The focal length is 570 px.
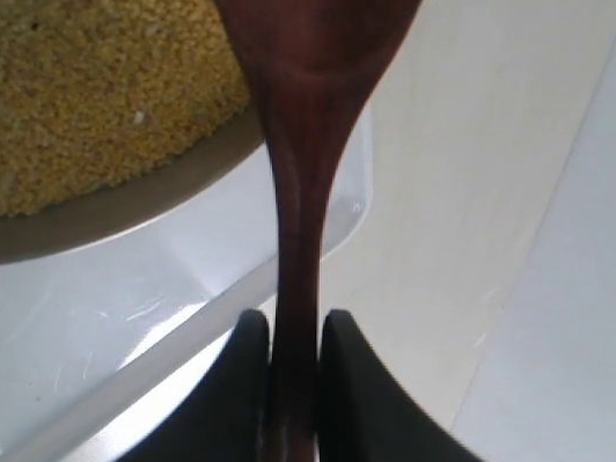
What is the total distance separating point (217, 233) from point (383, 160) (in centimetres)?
11.8

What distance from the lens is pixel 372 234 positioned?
39.0 cm

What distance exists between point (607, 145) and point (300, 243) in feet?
1.62

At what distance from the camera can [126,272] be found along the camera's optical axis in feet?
0.82

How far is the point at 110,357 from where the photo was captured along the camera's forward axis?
28.1 cm

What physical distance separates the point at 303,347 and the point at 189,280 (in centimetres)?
18.7

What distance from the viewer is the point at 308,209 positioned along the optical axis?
0.353 ft

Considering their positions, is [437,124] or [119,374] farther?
[437,124]

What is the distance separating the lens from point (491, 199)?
503 mm

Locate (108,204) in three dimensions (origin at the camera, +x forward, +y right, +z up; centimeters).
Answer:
(13.6, -4.8, 0.6)

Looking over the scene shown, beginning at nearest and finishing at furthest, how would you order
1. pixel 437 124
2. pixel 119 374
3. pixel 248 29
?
pixel 248 29 < pixel 119 374 < pixel 437 124

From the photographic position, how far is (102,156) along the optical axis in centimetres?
13.5

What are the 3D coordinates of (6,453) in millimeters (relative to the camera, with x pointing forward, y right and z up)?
(273, -142, -104)

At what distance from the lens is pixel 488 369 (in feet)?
2.89

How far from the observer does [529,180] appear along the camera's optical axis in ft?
1.77

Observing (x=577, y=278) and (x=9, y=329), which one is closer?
(x=9, y=329)

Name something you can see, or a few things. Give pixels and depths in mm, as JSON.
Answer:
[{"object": "white tray", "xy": [104, 332], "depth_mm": 267}, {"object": "wooden spoon", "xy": [301, 102], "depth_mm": 106}, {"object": "metal bowl", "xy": [104, 211], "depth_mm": 135}]

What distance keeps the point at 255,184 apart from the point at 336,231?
3.32 inches
